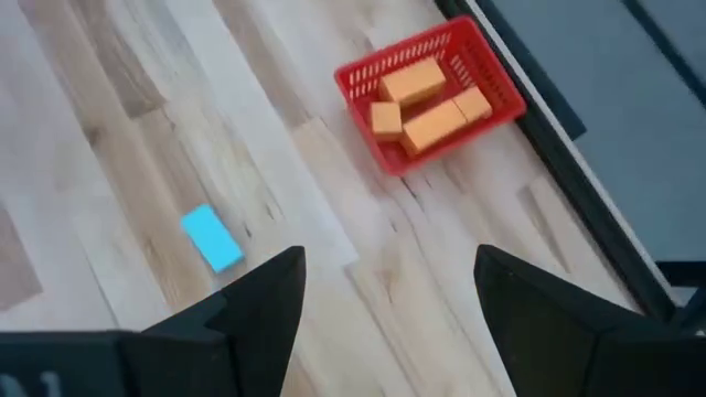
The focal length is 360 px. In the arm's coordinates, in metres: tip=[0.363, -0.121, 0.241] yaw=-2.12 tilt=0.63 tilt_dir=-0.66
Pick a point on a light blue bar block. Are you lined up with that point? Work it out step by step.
Light blue bar block: pixel (204, 227)
Going straight down, the gripper lands at: (347, 287)
Error right in the image: about -0.131 m
Error up in the image: about 0.051 m
Image right, in the arm's axes = (cos(yaw), sin(yaw)) = (cos(-2.12), sin(-2.12)) = (-0.522, -0.853)
Image up, in the arm's axes = (-sin(yaw), cos(yaw)) = (0.853, -0.522)
Move = error right * image right + error up * image up = -0.131 * (-0.522, -0.853) + 0.051 * (0.853, -0.522) = (0.112, 0.085) m
New position = tip + move = (0.363, -0.121) + (0.112, 0.085) = (0.475, -0.036) m
Distance to move = sqrt(0.112^2 + 0.085^2) = 0.141 m
Lined up (within 0.02 m)? 0.141 >= 0.02, so no
